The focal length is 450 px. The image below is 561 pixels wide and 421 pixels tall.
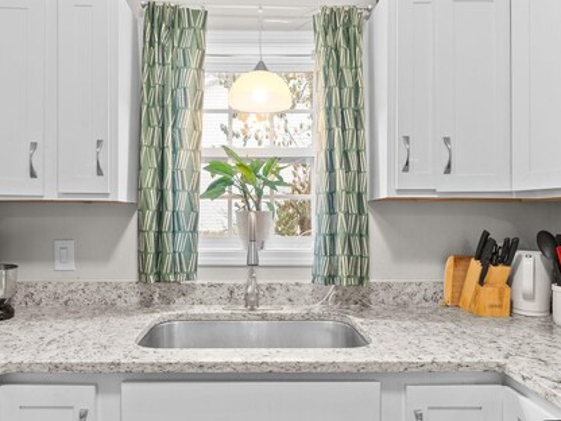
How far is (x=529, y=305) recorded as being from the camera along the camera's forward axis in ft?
6.29

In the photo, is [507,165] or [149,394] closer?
[149,394]

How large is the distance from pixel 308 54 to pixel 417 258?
1113mm

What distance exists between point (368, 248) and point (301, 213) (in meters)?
0.39

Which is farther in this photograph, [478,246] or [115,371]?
[478,246]

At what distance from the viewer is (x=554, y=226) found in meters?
2.17

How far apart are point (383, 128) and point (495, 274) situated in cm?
77

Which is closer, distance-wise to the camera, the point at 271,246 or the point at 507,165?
the point at 507,165

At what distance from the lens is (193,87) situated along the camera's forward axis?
2.02 m

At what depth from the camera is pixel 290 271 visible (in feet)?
7.07

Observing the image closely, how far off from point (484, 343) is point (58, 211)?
1.84 m

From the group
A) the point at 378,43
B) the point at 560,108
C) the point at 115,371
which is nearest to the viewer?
the point at 115,371

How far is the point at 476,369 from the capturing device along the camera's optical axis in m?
1.36

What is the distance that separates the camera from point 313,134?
2.26 meters

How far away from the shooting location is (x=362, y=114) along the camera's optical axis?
6.70 feet

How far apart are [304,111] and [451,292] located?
3.60 ft

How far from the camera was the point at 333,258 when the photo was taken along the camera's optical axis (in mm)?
2024

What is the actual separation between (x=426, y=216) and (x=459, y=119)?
521mm

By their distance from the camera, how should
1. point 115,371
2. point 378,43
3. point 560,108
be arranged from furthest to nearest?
point 378,43, point 560,108, point 115,371

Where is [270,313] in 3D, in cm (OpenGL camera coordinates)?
(-5, -45, -197)

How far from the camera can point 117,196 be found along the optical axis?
5.84 ft

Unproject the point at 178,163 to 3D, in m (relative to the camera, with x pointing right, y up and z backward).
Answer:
(-0.46, 0.21, -1.99)

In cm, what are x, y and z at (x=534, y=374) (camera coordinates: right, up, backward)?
(68, -44, -126)
